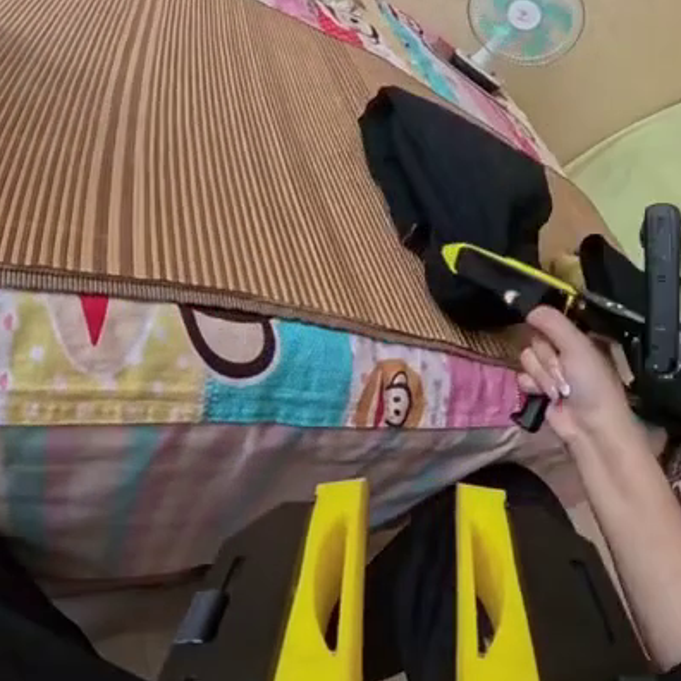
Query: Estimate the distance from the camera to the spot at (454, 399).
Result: Looks like 42.8 cm.
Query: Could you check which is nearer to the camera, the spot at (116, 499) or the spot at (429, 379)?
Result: That would be the spot at (116, 499).
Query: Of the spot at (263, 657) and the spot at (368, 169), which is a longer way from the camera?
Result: The spot at (368, 169), I'd say.
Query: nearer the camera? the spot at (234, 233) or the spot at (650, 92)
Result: The spot at (234, 233), I think.
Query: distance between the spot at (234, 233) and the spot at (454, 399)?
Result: Roughly 23.2 cm in a straight line.
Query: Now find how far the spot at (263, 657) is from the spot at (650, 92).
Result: Around 238.1 cm.
